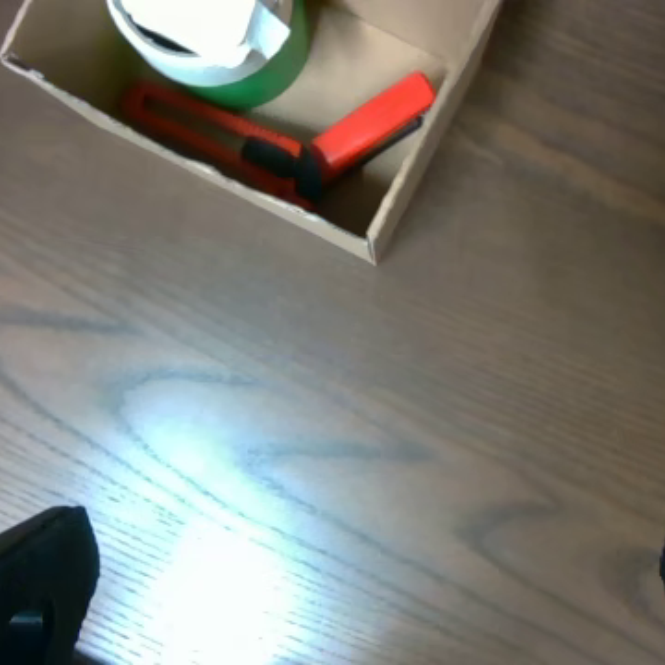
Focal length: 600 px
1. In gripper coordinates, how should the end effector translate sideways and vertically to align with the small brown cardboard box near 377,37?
left: 0.1 centimetres, then up: 8.2 centimetres
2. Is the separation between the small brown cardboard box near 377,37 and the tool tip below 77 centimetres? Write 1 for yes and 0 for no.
1
